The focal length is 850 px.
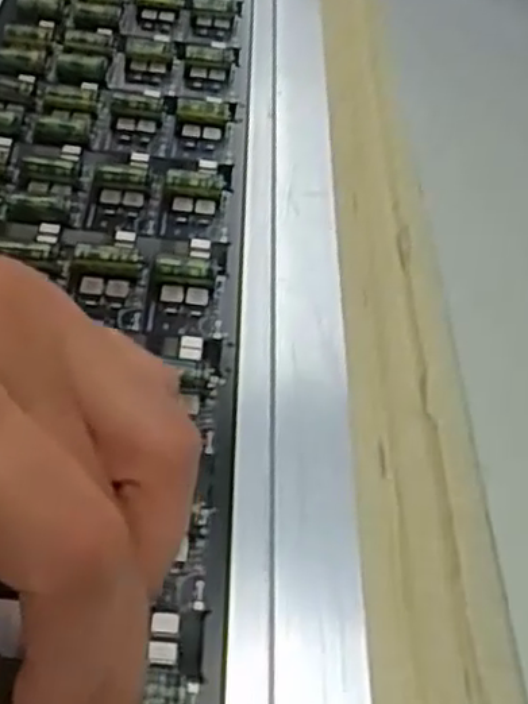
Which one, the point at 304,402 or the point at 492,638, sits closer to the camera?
the point at 492,638

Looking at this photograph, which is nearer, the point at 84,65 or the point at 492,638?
the point at 492,638

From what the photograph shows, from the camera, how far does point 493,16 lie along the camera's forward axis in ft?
1.34

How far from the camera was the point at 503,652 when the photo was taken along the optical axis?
0.686 feet

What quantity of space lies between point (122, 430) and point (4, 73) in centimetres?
20.5

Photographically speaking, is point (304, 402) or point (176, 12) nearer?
point (304, 402)

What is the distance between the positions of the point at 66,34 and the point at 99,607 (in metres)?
0.27

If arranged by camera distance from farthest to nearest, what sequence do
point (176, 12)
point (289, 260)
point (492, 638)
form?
point (176, 12)
point (289, 260)
point (492, 638)

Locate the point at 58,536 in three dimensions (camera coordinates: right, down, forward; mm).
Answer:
(-33, 29, 143)

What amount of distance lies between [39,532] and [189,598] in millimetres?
82

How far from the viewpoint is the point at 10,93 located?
0.32m

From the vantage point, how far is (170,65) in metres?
0.34

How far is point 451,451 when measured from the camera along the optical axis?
242mm

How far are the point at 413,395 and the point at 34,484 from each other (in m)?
0.14

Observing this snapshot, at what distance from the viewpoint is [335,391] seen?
0.807 ft

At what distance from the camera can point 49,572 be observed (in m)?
0.14

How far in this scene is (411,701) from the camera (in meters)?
0.20

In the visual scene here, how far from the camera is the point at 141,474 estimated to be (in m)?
0.18

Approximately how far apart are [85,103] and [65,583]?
22.3 cm

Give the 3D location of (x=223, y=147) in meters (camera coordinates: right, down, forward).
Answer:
(-0.016, -0.080, 0.322)

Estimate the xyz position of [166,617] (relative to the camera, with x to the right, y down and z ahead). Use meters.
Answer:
(-0.023, 0.061, 0.212)

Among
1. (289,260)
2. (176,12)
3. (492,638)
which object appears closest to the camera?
(492,638)
